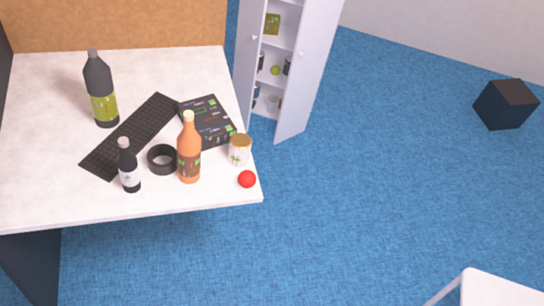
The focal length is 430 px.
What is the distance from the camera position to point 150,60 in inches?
70.75

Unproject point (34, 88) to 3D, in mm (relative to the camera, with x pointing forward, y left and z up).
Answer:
(1604, 903, 246)

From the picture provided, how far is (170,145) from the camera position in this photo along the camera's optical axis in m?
1.465

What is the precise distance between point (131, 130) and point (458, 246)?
1.932 metres

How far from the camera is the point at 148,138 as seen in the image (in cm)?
151.1

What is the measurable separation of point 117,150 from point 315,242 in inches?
50.41

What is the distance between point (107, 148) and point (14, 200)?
32.6 cm

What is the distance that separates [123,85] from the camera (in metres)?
1.681

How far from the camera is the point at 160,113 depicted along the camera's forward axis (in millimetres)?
1590

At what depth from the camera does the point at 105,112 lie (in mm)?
1469

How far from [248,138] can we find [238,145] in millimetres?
47

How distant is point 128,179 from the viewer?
131.3cm

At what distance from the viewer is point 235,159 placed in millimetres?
1470

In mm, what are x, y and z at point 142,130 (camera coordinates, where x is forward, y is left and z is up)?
(1531, 469, 80)

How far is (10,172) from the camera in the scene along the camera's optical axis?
135.9cm

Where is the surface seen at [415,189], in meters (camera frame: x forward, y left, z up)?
(2.688, -0.889, -0.229)

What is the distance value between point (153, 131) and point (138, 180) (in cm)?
24.7

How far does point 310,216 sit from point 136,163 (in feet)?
4.479
